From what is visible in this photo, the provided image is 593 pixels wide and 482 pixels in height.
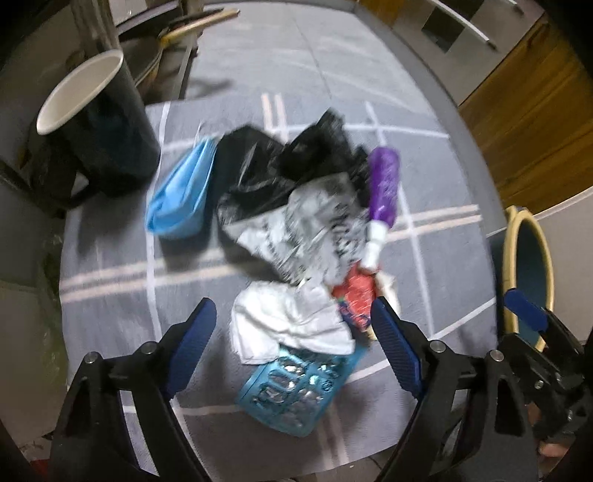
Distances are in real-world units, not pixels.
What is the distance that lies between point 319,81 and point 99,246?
27.60 inches

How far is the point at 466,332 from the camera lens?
193mm

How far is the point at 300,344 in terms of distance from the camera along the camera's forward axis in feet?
0.454

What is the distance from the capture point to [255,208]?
14.5 cm

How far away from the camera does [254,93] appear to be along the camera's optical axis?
0.516 m

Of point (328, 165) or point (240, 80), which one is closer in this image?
point (328, 165)

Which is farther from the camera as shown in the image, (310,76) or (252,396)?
(310,76)

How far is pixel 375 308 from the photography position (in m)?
0.108

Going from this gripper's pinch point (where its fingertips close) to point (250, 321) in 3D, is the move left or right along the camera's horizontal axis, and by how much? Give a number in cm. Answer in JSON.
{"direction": "left", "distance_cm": 3.1}

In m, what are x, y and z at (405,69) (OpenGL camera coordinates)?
(0.503, 0.774, -0.705)

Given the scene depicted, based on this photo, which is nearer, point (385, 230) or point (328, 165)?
point (328, 165)

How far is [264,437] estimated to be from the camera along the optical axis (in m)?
0.140

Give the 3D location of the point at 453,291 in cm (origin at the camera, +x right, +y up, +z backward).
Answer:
(17.8, -5.4, -20.3)

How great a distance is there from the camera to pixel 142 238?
16.6cm

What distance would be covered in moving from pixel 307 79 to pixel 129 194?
2.054ft

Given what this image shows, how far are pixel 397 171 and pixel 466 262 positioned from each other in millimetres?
144

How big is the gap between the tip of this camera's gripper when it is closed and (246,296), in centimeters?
4.1

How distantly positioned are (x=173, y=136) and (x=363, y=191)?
0.194m

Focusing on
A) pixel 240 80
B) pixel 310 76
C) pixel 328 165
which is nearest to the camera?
pixel 328 165

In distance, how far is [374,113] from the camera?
24.6cm

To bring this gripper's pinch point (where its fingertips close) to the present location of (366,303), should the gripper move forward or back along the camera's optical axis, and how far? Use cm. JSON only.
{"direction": "forward", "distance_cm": 2.8}

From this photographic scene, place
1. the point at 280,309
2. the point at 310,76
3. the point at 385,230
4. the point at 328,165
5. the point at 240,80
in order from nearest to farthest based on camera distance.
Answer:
1. the point at 328,165
2. the point at 280,309
3. the point at 385,230
4. the point at 240,80
5. the point at 310,76

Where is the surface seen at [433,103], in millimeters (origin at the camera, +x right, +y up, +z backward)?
(538, 537, -631)

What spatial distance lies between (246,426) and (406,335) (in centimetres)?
15.7

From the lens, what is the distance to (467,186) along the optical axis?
9.62 inches

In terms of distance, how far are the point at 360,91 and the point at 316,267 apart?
0.692m

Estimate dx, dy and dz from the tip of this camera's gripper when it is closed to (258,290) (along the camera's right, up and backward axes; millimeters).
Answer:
(-24, 2, -24)
